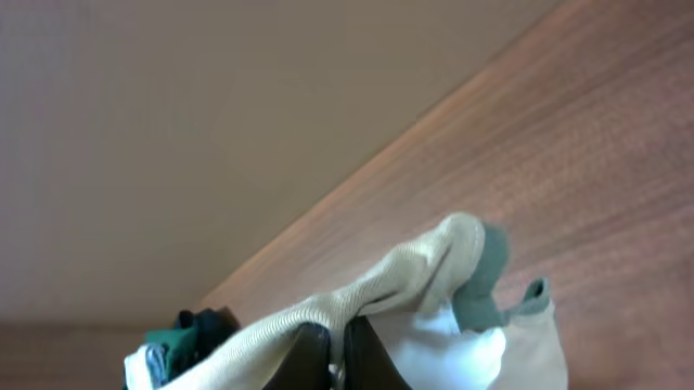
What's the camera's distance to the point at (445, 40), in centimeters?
37.8
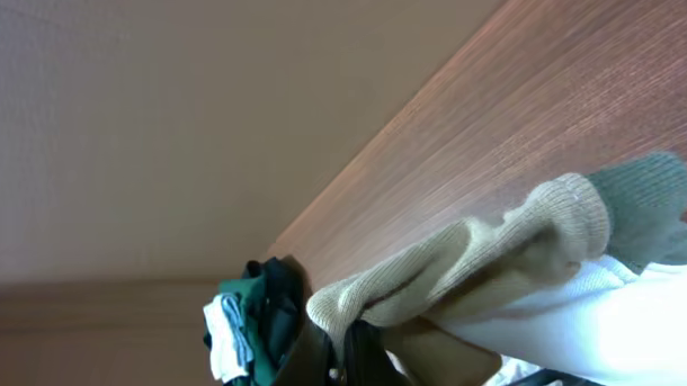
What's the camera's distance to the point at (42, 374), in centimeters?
78.7
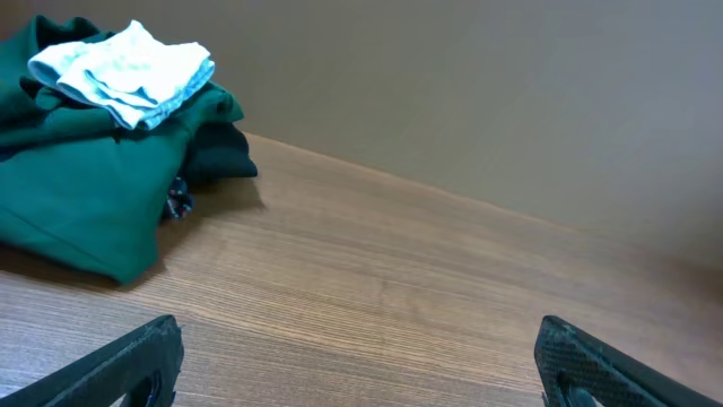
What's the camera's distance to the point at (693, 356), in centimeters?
45.1
